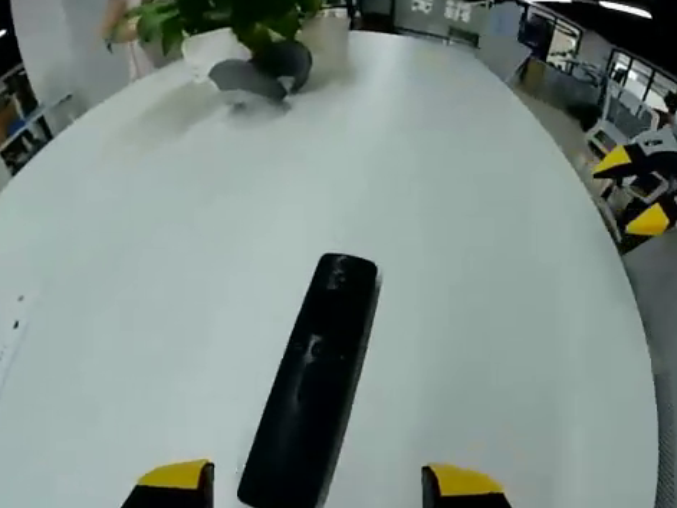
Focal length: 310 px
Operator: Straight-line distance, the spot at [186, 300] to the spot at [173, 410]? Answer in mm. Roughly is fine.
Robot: 76
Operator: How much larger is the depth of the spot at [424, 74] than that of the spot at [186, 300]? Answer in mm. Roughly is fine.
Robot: 379
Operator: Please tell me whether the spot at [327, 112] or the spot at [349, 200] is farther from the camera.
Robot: spot at [327, 112]
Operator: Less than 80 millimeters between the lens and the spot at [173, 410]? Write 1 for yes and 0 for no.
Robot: 0
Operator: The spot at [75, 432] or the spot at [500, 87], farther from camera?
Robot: spot at [500, 87]
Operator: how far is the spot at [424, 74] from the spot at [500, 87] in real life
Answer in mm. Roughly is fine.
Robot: 224
